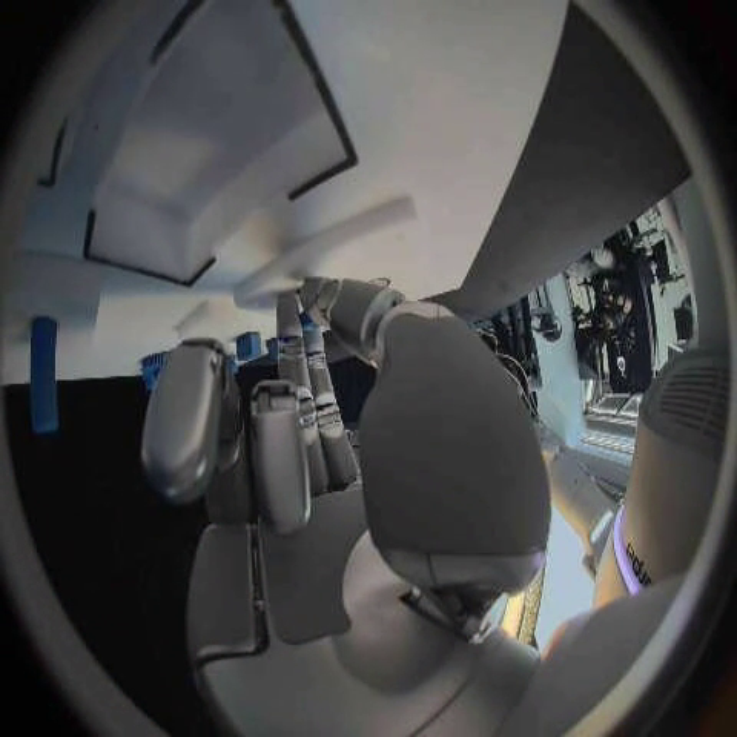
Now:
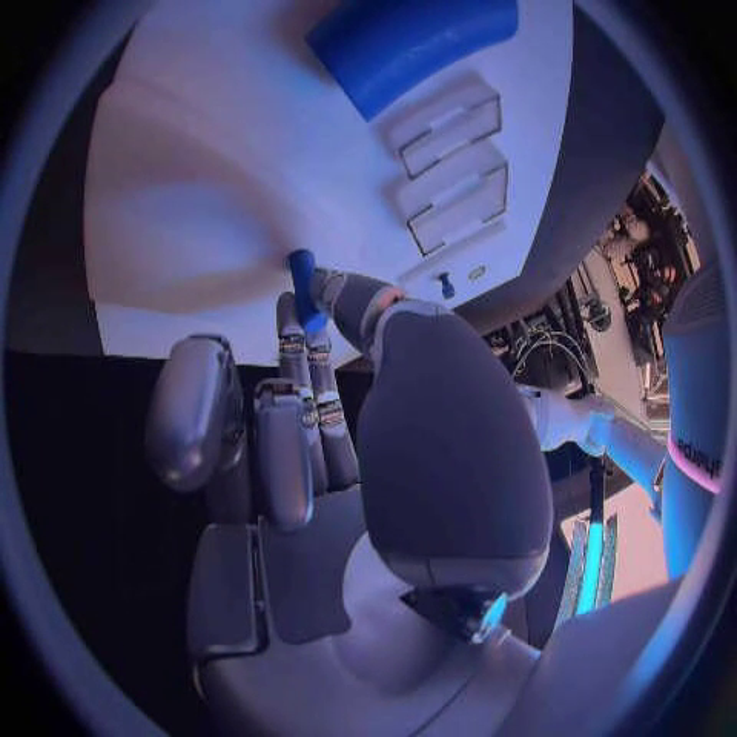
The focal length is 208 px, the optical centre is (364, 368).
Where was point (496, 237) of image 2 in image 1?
[403, 232]
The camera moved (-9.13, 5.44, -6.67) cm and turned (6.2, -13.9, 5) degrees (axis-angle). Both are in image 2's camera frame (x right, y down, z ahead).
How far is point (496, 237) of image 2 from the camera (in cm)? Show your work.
In image 1: (403, 232)
Lens distortion: too large to triangulate
Depth by eye ~ 16.7 cm
